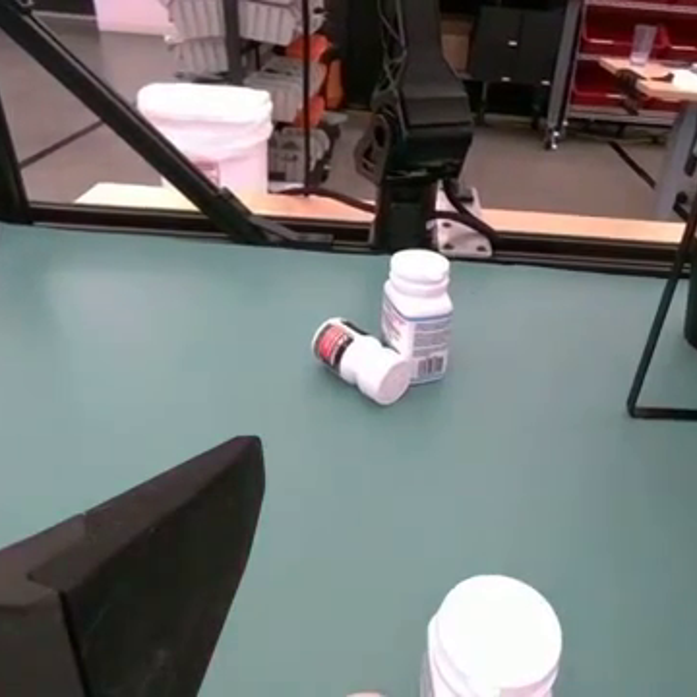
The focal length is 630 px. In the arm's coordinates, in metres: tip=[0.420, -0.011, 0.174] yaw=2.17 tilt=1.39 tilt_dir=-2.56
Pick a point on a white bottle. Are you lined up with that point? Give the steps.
White bottle: at (417, 308)
Where the gripper would land if it went straight down: below the picture
Error right in the picture: about -0.009 m
Error up in the picture: about 0.277 m
Picture right, in the arm's axes = (cos(yaw), sin(yaw)) = (cos(2.17), sin(2.17)) = (-0.564, 0.826)
Picture up, in the arm's axes = (-sin(yaw), cos(yaw)) = (-0.826, -0.564)
Move = error right * picture right + error up * picture up = -0.009 * (-0.564, 0.826) + 0.277 * (-0.826, -0.564) = (-0.224, -0.164) m
Goal = tip + move = (0.420, -0.011) + (-0.224, -0.164) = (0.196, -0.175) m
Length of the move = sqrt((-0.224)^2 + (-0.164)^2) = 0.278 m
Lined up (within 0.02 m)? 0.278 >= 0.02, so no
